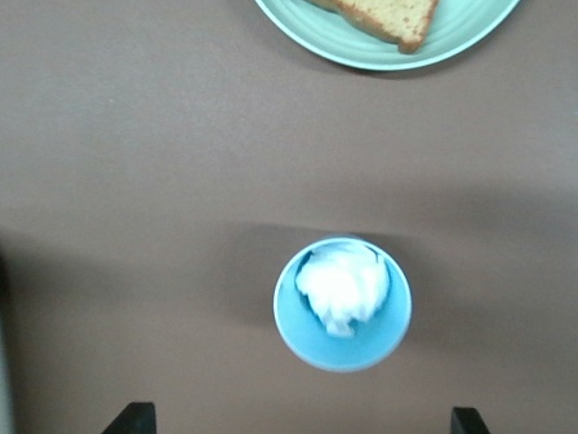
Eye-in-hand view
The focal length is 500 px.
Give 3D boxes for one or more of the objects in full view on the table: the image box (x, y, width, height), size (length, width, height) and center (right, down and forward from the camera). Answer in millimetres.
small blue bowl: [274, 236, 138, 136]; [78, 76, 77]; [34, 49, 321] mm

